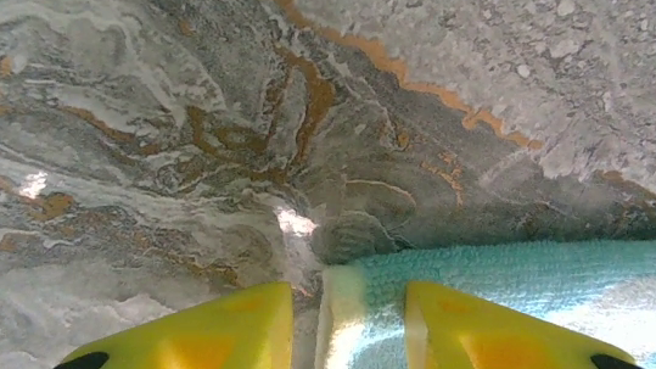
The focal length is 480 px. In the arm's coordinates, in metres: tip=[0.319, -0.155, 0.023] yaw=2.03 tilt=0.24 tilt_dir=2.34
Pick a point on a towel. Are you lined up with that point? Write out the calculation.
Towel: at (645, 297)
Where the gripper would land: (347, 303)
Error right in the picture: about 0.071 m
Error up in the picture: about -0.012 m
Picture right, in the arm's axes = (cos(yaw), sin(yaw)) = (cos(2.03), sin(2.03)) = (-0.443, 0.896)
Picture up, in the arm's axes = (-sin(yaw), cos(yaw)) = (-0.896, -0.443)
Move = error right * picture right + error up * picture up = 0.071 * (-0.443, 0.896) + (-0.012) * (-0.896, -0.443) = (-0.021, 0.069) m
Goal = tip + move = (0.319, -0.155) + (-0.021, 0.069) = (0.298, -0.086) m
Length of the move = sqrt((-0.021)^2 + 0.069^2) = 0.072 m
Lined up (within 0.02 m)? 0.072 >= 0.02, so no
